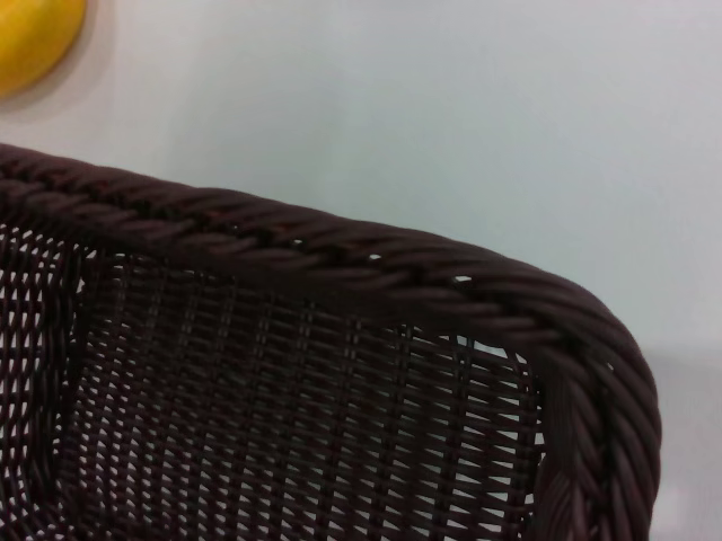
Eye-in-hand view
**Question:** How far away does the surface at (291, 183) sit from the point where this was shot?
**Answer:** about 29.6 cm

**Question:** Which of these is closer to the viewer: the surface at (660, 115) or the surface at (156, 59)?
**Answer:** the surface at (660, 115)

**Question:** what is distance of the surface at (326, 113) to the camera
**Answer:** about 28.5 cm

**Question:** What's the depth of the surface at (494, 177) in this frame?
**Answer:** about 26.4 cm

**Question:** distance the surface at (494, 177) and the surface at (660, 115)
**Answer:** about 6.0 cm

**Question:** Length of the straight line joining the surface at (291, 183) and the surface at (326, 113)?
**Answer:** about 3.3 cm

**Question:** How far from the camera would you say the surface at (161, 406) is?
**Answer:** about 28.3 cm

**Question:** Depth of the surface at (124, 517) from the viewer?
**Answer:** about 28.9 cm

